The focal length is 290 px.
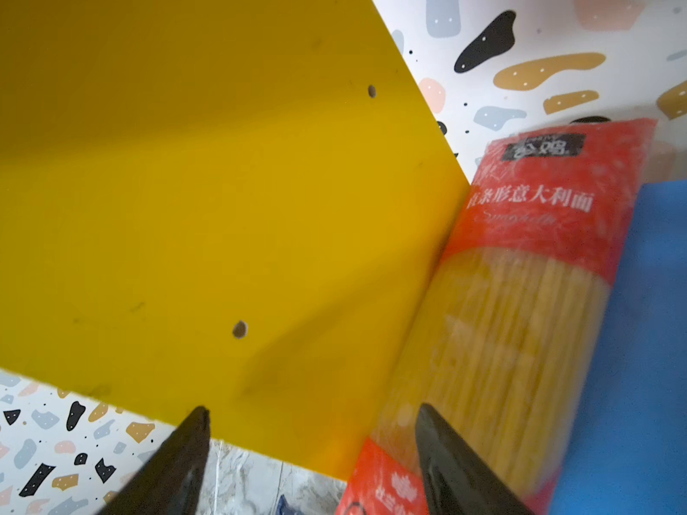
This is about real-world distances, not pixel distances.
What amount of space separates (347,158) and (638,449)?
6.33 inches

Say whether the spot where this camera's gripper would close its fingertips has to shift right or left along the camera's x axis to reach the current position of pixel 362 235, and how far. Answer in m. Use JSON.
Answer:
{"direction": "right", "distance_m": 0.020}

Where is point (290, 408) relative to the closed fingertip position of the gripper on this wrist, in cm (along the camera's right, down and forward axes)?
(-1.2, 1.1, 3.0)

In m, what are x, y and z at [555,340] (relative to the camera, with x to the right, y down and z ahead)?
(0.092, 0.034, 0.138)

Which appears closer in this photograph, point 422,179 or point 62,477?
point 422,179

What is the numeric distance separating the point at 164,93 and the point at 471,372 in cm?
16.2

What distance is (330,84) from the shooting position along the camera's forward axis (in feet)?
0.445

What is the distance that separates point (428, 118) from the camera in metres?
0.188

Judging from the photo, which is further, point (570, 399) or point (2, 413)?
point (2, 413)

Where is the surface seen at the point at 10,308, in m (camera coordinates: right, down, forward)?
(-0.086, 0.012, 0.066)

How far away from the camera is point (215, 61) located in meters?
0.101

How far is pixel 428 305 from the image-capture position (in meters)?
0.175

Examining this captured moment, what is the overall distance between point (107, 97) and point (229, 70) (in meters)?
0.043

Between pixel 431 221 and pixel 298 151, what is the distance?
4.04 inches

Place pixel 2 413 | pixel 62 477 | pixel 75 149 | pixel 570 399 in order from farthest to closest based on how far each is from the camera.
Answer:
1. pixel 62 477
2. pixel 2 413
3. pixel 570 399
4. pixel 75 149

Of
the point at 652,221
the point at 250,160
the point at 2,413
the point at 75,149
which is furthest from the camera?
the point at 2,413

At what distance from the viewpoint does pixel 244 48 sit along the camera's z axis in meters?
0.108

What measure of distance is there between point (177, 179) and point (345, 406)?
121mm

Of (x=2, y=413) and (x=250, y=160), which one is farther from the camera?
(x=2, y=413)

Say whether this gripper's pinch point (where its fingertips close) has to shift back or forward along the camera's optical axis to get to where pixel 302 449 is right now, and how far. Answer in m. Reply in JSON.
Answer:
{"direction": "forward", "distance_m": 0.035}

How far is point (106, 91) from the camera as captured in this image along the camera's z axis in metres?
0.079

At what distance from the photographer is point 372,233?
0.510ft

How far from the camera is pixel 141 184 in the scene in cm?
8.5

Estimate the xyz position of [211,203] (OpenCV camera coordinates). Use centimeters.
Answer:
(-4.8, -1.8, 10.0)

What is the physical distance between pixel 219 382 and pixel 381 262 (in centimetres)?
9.6

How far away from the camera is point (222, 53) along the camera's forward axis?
102mm

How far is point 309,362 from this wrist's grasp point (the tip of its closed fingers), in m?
0.037
